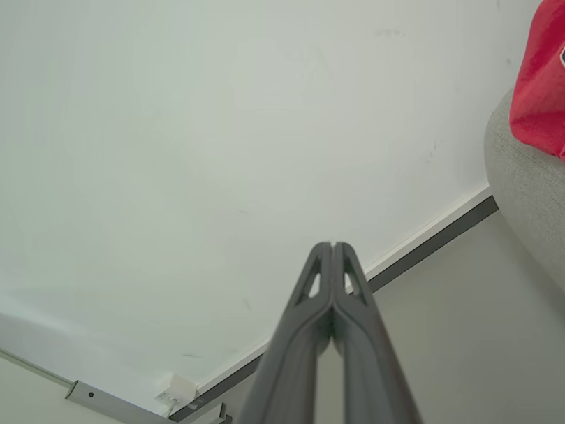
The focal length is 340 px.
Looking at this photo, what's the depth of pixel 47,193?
About 75.7 centimeters from the camera.
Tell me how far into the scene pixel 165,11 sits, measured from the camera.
Roughly 56.6 centimeters from the viewpoint.
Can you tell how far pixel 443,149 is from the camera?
62.7 centimeters.
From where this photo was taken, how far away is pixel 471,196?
Looks like 66.7 centimeters.
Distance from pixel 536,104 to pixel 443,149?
Approximately 42.0 centimeters.
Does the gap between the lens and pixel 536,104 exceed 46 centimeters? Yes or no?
No.
